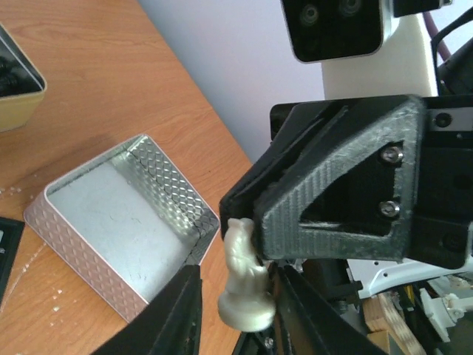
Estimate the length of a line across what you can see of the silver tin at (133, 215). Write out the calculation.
Real size ~ 18.2 cm
Opposite edges: (72, 267), (182, 175)
Size in the image = sqrt((182 - 72)**2 + (267 - 175)**2) = 143 px
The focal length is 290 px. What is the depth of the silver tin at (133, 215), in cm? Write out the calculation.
Depth = focal length * real size / size in the image = 290 * 18.2 / 143 = 36.9 cm
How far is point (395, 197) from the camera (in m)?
0.108
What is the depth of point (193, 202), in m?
0.428
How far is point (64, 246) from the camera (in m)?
0.272
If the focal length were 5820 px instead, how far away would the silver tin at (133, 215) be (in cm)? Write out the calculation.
Depth = focal length * real size / size in the image = 5820 * 18.2 / 143 = 740.7 cm
